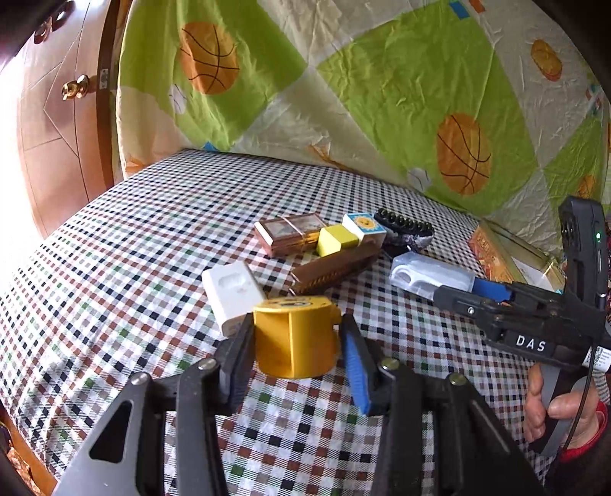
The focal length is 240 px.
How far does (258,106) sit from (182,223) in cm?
27.2

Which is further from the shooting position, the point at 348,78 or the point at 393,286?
the point at 348,78

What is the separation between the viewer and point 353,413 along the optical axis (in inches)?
4.69

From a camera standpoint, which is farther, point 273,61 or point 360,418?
point 273,61

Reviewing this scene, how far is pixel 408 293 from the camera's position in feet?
0.685

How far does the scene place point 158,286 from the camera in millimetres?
165

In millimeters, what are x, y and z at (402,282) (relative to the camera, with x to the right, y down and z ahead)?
(92, 19, 192)

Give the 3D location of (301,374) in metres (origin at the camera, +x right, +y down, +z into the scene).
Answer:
(0.001, 0.050, 0.095)

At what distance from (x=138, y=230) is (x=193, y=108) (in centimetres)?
29.6

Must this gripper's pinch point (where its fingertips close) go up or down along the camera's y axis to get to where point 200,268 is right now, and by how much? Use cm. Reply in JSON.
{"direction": "up", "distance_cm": 2.8}

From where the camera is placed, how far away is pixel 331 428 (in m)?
0.111

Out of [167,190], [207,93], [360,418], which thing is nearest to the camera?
[360,418]

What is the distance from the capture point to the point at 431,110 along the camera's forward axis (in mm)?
297

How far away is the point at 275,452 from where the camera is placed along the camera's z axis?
0.095 m

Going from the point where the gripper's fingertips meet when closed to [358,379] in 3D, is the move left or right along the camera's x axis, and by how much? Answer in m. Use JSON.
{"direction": "right", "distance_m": 0.022}

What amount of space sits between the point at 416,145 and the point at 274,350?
42.1cm

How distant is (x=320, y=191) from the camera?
350mm

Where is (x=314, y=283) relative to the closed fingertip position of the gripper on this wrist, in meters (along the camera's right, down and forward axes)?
(0.012, -0.017, 0.053)

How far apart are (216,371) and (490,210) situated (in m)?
0.586

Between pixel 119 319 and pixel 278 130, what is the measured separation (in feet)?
1.277

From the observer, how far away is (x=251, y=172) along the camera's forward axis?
0.367 metres

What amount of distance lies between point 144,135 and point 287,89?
339 mm

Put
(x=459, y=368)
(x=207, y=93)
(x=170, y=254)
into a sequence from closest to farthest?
(x=459, y=368)
(x=170, y=254)
(x=207, y=93)

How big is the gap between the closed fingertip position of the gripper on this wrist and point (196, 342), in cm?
7.0

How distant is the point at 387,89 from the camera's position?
294 mm

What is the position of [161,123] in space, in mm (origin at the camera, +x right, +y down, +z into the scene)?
(-301, -304, 383)

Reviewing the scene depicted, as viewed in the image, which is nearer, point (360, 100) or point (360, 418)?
point (360, 418)
